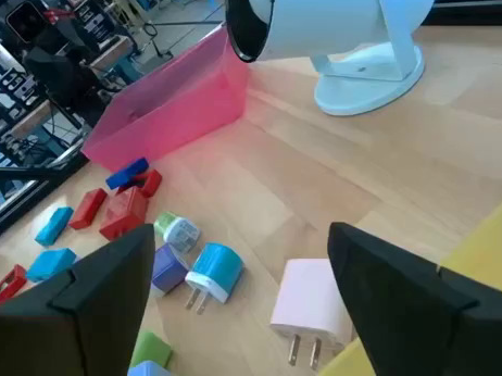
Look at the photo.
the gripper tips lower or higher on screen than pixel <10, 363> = higher
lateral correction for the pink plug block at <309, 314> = right: 0.041 m
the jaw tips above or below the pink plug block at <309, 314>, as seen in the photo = above
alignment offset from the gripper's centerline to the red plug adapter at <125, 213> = left: 0.111 m; down: 0.118 m
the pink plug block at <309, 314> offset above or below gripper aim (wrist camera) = down: 0.079 m
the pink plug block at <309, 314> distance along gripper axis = 0.057 m
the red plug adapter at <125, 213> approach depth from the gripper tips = 0.261 m
